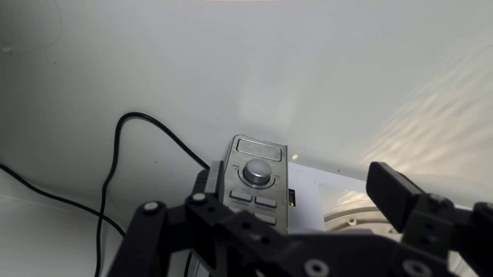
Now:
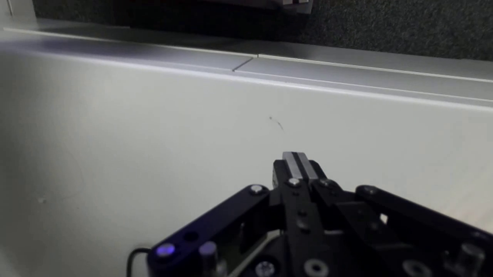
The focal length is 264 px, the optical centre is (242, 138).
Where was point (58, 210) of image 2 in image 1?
[31, 64]
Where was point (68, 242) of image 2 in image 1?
[45, 106]
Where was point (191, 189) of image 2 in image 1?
[197, 37]
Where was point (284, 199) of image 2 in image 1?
on the gripper
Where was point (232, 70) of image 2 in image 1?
out of view
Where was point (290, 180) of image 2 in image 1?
on the gripper
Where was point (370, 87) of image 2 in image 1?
out of view
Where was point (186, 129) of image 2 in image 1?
out of view
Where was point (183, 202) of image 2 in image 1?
[186, 55]
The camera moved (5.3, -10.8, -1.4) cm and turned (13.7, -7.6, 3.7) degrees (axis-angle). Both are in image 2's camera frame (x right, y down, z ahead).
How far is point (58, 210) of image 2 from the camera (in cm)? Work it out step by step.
Match in image 1: (31, 64)
Lens distortion: small
Corrected for the turn = (31, 64) rotated by (-13.7, 7.6, -3.7) degrees = (86, 143)
Parallax in y = 143 - 210 = -67 px
Pixels from centre = 143 - 138 = 5 px
Depth = (focal length * move down - pixels from centre * move ahead) / parallax = (264 * (-10.8) - 5 * (-1.4)) / (-67) = (-2851.2 - (-7)) / (-67) = -2844.2 / (-67) = 42.5 cm
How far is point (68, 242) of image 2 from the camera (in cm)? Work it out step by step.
Match in image 1: (45, 106)
Lens distortion: small
Corrected for the turn = (45, 106) rotated by (-13.7, 7.6, -3.7) degrees = (95, 180)
Parallax in y = 180 - 242 = -62 px
Pixels from centre = 180 - 138 = 42 px
Depth = (focal length * move down - pixels from centre * move ahead) / parallax = (264 * (-10.8) - 42 * (-1.4)) / (-62) = (-2851.2 - (-58.8)) / (-62) = -2792.4 / (-62) = 45.0 cm
